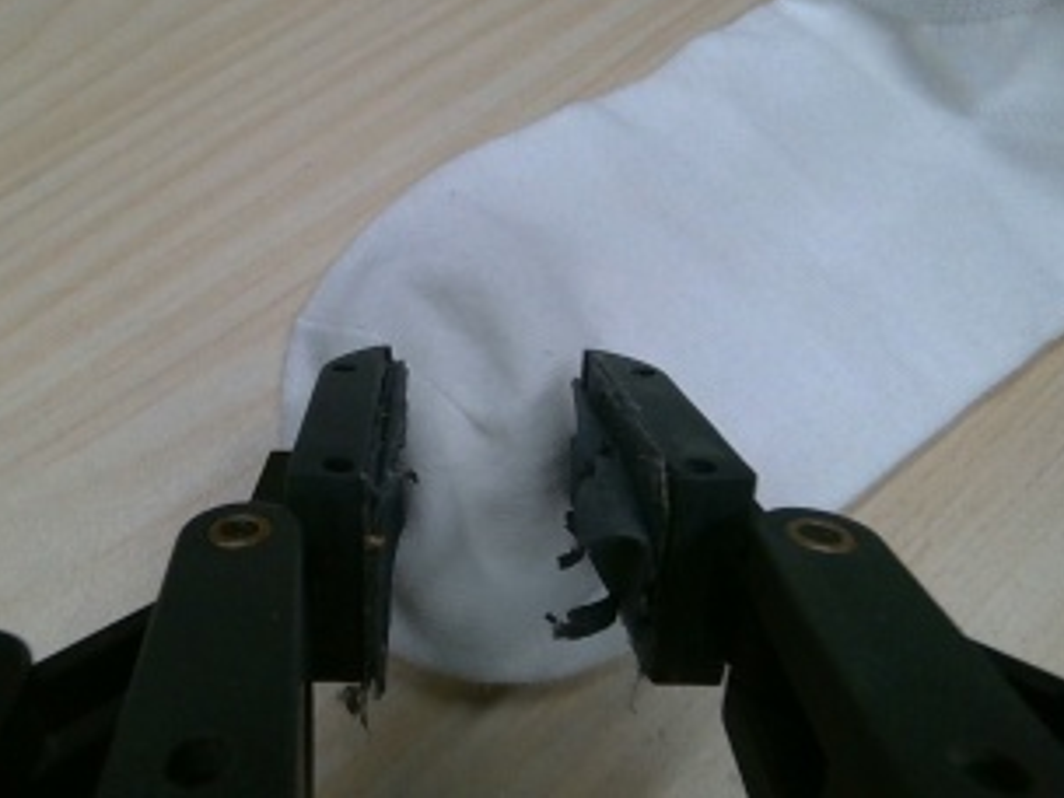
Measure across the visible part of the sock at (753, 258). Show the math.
True size ≈ 8.3 cm
Edges: (654, 73), (873, 480)
Size in the image = √((873 - 654)² + (480 - 73)²) = 462 px
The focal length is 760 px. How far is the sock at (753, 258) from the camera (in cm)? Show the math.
Depth = focal length · true size / size in the image = 760 · 8.3 / 462 = 13.7 cm
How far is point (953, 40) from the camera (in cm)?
14.6
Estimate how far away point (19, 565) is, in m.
0.109
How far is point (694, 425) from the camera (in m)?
0.078
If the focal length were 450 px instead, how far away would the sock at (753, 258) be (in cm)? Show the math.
Depth = focal length · true size / size in the image = 450 · 8.3 / 462 = 8.1 cm
